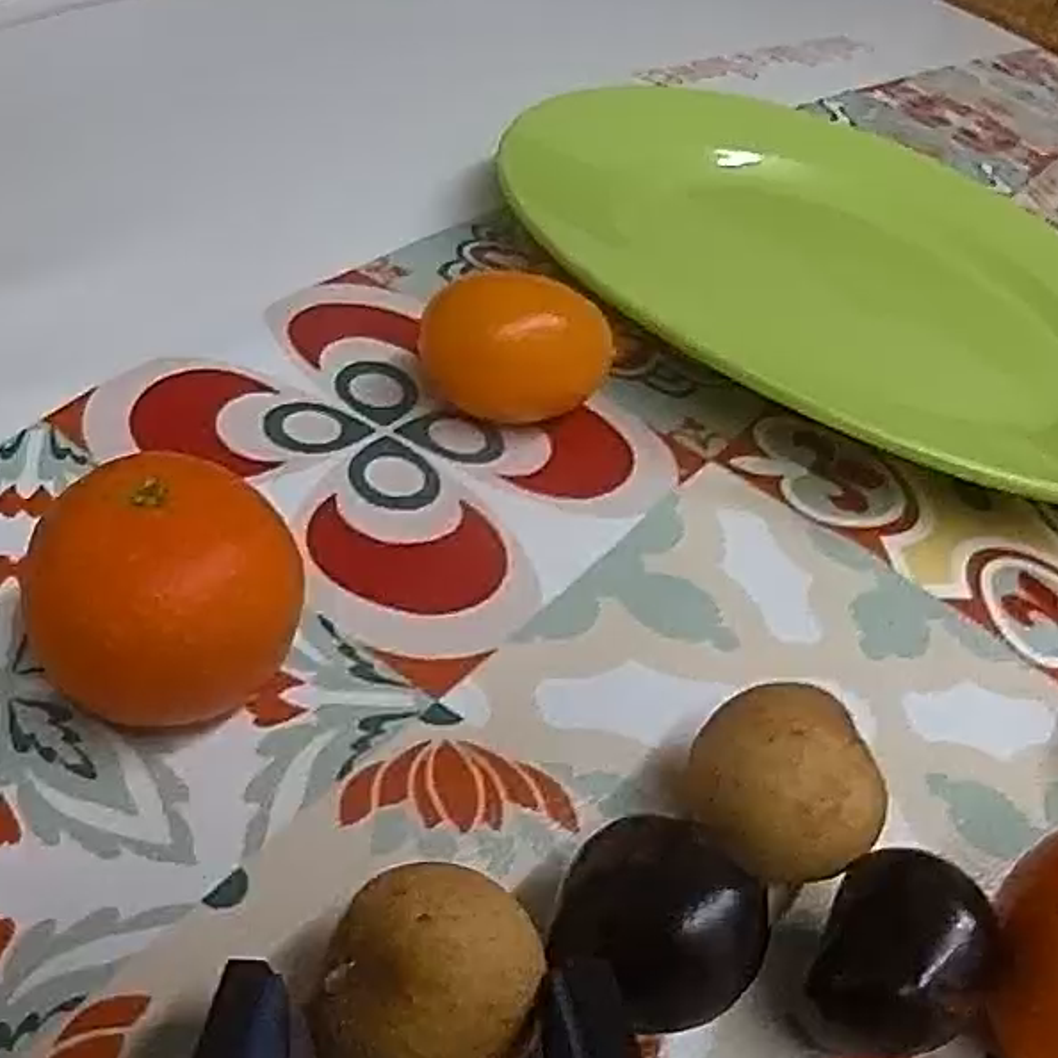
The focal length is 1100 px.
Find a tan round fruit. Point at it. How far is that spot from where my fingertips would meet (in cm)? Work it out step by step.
Where the fingertips would meet: at (425, 996), depth ~ 12.9 cm
Tan round fruit: at (428, 984), depth ~ 11.3 cm
Ahead = object depth - fingertip depth = 11.3 - 12.9 = -1.6 cm
Right of the fingertips ~ 0.0 cm
Down from the fingertips ~ -0.6 cm
Straight-line distance = sqrt(ahead**2 + right**2 + down**2) = sqrt((-1.6)**2 + 0.0**2 + (-0.6)**2) = 1.7 cm
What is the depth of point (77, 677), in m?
0.145
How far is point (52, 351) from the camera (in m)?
0.219
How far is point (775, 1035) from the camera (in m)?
0.139
